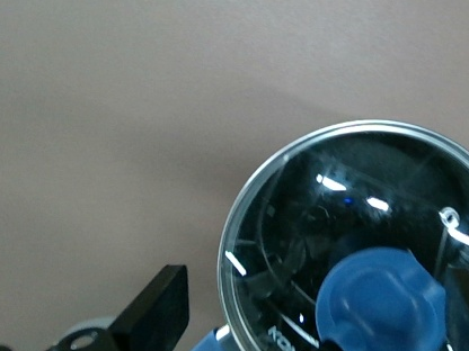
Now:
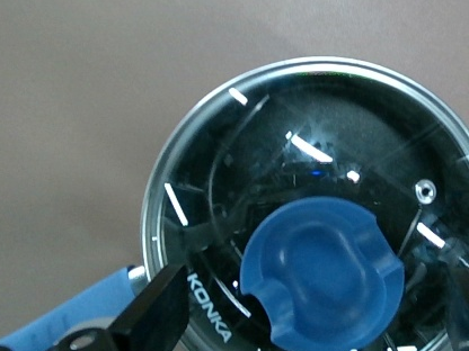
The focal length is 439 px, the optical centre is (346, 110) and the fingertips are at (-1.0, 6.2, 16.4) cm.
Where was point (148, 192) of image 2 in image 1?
[219, 267]
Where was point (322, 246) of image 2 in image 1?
[376, 287]
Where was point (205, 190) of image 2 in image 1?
[257, 241]
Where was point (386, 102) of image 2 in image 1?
[399, 143]
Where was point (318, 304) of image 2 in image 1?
[383, 334]
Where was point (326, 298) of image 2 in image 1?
[388, 328]
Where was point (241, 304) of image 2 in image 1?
[310, 336]
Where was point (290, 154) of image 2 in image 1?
[327, 197]
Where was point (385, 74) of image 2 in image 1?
[393, 126]
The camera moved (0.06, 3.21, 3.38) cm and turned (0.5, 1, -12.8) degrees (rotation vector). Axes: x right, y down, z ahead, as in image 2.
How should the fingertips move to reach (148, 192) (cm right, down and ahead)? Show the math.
In image 1: (219, 267)
Lens distortion: small
Corrected for the turn = (219, 267) rotated by (-0.5, -1, 12.8) degrees = (178, 239)
Parallax in y = 239 - 192 = 47 px
Pixels from centre = 239 - 110 = 129 px
Depth = (focal length · move down - pixels from centre · move ahead) / parallax = (439 · 3.21 - 129 · 3.38) / 47 = (1409.19 - 436.02) / 47 = 973.17 / 47 = 20.7 cm
Right of the camera = (x - centre x) · depth / focal length = (148 - 346) · 20.7 / 439 = -9.3 cm
Down from the camera = (y - centre y) · depth / focal length = (192 - 110) · 20.7 / 439 = 3.9 cm
From the fingertips = (right, down, depth) - fingertips = (-9.3, 3.9, 20.7) - (-1.0, 6.2, 16.4) = (-8.3, -2.3, 4.3) cm
Between the fingers? no
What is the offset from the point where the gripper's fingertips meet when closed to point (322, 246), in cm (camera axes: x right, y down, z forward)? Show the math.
In image 1: (376, 287)
Lens distortion: small
Corrected for the turn = (376, 287) rotated by (-0.5, -1, 12.8) degrees = (328, 293)
Parallax in y = 293 - 246 = 47 px
Pixels from centre = 293 - 110 = 183 px
Depth = (focal length · move down - pixels from centre · move ahead) / parallax = (439 · 3.21 - 183 · 3.38) / 47 = (1409.19 - 618.54) / 47 = 790.65 / 47 = 16.8 cm
Right of the camera = (x - centre x) · depth / focal length = (322 - 346) · 16.8 / 439 = -0.9 cm
Down from the camera = (y - centre y) · depth / focal length = (246 - 110) · 16.8 / 439 = 5.2 cm
From the fingertips = (right, down, depth) - fingertips = (-0.9, 5.2, 16.8) - (-1.0, 6.2, 16.4) = (0.1, -1.0, 0.4) cm
Between the fingers? yes
